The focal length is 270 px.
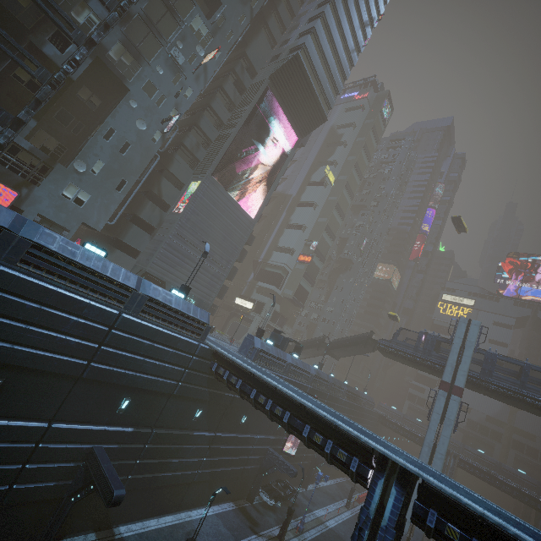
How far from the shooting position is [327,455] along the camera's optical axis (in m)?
13.1

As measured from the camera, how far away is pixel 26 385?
40.5 feet

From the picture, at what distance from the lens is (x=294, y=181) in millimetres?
67000

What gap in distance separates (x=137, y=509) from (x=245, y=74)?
4395 cm

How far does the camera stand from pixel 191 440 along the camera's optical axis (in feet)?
65.3

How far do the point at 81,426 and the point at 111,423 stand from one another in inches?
62.9

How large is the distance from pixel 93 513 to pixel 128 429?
16.3 ft

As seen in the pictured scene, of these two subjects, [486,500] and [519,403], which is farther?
[519,403]

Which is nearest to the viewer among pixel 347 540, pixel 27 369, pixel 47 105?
pixel 27 369

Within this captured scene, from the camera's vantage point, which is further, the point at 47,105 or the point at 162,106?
the point at 162,106

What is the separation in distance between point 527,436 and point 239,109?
10438 centimetres

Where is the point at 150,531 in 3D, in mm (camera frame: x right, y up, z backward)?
(-7890, -17082, -17719)

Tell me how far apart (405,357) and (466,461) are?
27.7 meters

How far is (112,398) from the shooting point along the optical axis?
15.3m

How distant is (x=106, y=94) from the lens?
26203 millimetres

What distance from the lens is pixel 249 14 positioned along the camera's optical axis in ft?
103

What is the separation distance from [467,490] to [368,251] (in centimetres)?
6362

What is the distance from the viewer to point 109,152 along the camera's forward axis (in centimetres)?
2367

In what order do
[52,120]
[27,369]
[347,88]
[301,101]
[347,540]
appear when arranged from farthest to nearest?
[347,88] → [301,101] → [347,540] → [52,120] → [27,369]

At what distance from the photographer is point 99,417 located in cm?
1498

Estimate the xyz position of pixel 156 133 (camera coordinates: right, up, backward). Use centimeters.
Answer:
(-1107, 1337, -2633)

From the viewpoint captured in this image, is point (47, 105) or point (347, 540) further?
point (347, 540)

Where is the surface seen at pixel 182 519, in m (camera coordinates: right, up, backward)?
(-6.54, -18.42, -20.02)
